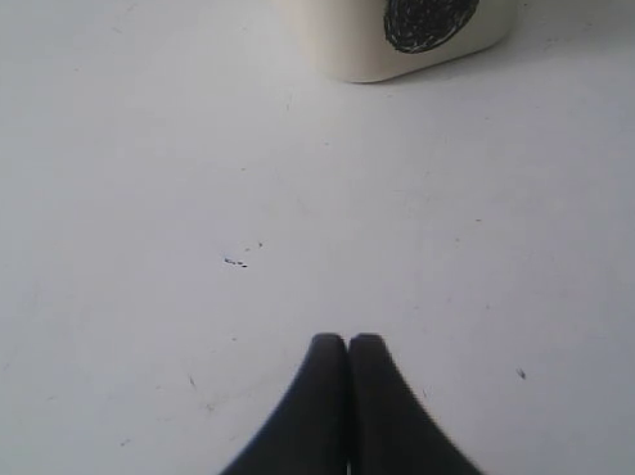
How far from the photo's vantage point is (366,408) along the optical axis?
0.089 meters

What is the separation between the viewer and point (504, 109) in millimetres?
382

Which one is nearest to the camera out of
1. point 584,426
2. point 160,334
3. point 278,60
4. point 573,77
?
point 584,426

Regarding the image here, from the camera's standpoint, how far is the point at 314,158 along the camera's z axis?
37.0 cm

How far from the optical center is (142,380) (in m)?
0.271

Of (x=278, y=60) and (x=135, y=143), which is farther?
(x=278, y=60)

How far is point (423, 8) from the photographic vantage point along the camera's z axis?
0.378 m

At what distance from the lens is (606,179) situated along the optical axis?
0.325 m

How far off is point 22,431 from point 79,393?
0.079 ft

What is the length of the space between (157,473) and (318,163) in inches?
7.46

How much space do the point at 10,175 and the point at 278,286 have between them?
0.668 feet

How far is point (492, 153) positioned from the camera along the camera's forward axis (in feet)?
1.155

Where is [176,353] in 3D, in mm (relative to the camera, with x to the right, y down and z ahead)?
(-61, 50, 278)

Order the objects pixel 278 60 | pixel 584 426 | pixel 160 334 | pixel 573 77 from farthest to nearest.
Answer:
1. pixel 278 60
2. pixel 573 77
3. pixel 160 334
4. pixel 584 426

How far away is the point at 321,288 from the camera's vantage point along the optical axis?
0.967ft

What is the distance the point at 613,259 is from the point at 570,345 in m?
0.055

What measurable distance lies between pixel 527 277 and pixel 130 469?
18.1 centimetres

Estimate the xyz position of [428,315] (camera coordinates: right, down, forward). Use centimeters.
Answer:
(4.8, 3.4, 27.5)

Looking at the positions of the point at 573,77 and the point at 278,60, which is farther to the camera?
the point at 278,60

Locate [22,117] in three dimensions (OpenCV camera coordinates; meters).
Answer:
(-0.203, -0.083, 0.444)

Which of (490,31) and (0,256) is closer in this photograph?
(0,256)

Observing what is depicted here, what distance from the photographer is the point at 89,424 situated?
0.850ft

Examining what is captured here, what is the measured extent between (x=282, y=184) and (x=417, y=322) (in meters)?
0.124
